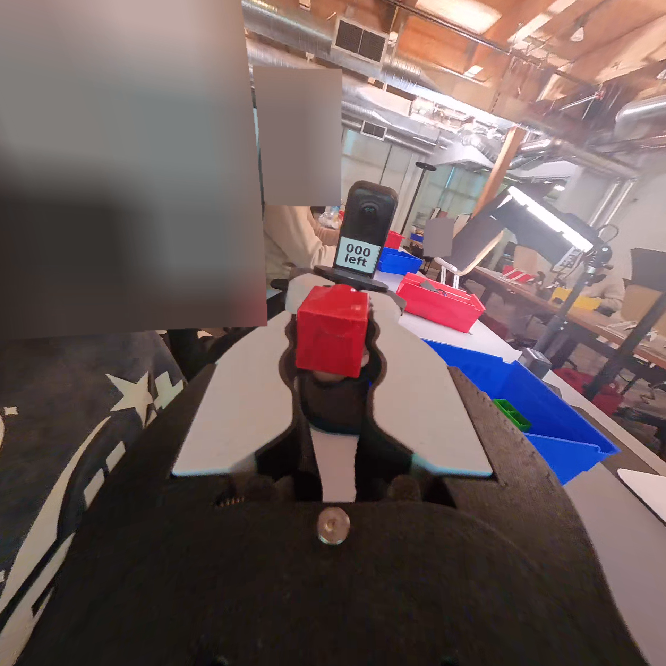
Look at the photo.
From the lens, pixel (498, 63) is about 3.76 m away.
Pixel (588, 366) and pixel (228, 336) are 3.42 m apart.
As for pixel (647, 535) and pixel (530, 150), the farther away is pixel (530, 150).
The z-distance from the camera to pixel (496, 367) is 0.54 m.
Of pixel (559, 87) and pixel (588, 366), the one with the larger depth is pixel (559, 87).
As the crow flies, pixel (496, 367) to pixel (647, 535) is 0.29 m.
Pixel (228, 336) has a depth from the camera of 0.40 m.
